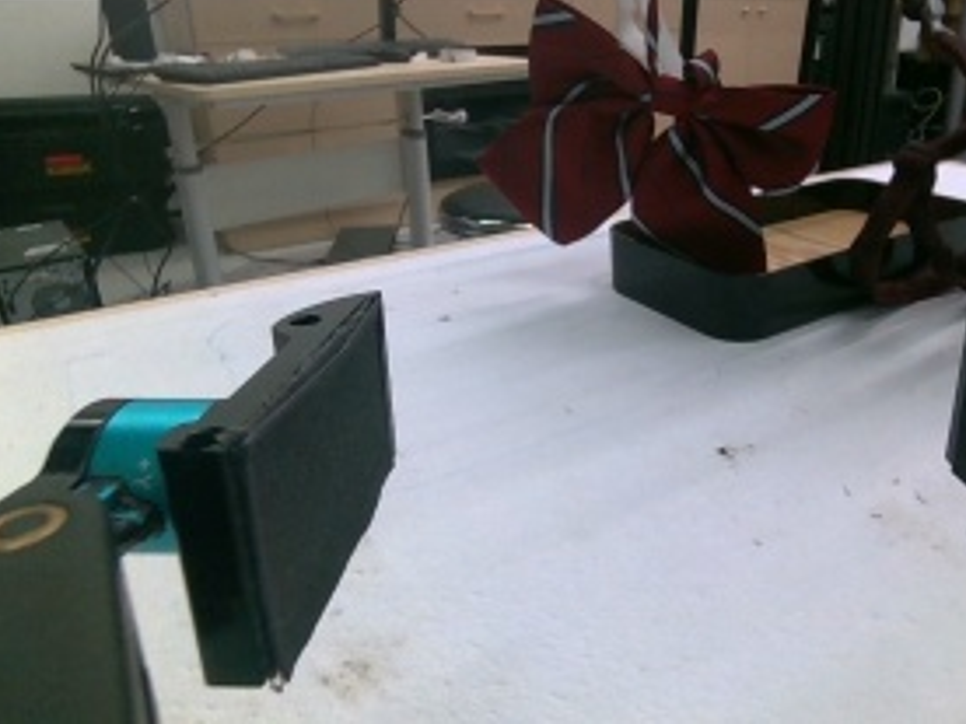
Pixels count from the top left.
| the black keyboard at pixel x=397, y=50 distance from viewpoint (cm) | 174 |
